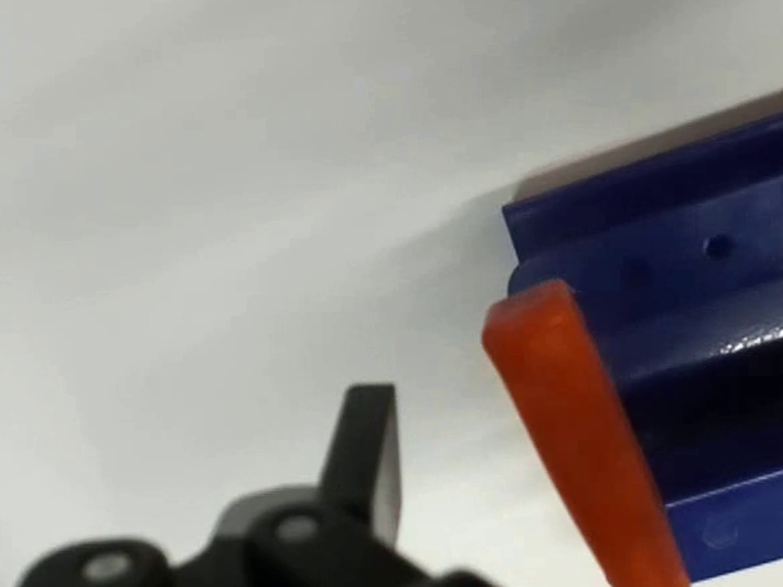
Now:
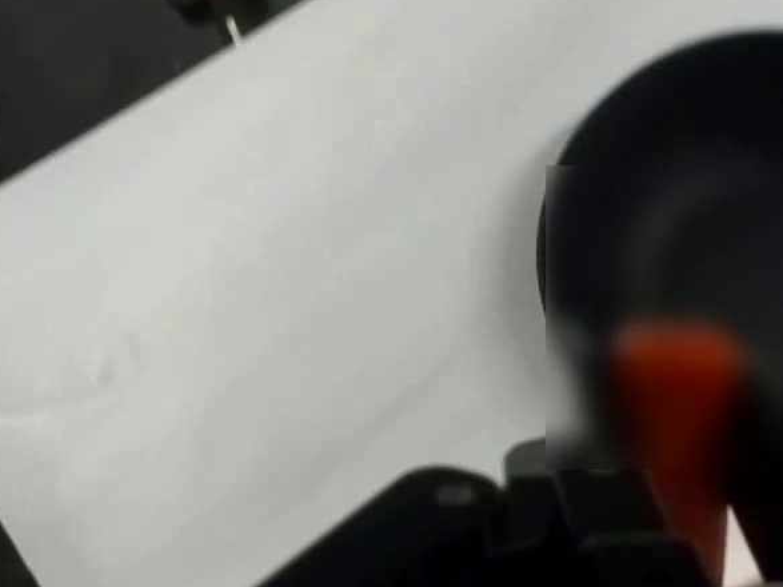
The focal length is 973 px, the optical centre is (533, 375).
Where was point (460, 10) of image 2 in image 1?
out of view
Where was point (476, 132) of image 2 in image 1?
out of view
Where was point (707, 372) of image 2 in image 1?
moved
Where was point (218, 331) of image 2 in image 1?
out of view
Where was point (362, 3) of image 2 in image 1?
out of view
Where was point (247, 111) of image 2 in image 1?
out of view
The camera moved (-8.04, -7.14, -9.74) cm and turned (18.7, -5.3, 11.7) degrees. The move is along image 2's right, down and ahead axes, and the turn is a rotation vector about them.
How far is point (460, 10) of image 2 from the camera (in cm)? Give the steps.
Same point in image 1: out of view, so can't triangulate
Estimated depth ≈ 48.6 cm
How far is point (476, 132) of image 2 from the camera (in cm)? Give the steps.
Same point in image 1: out of view, so can't triangulate
Estimated depth ≈ 48.9 cm
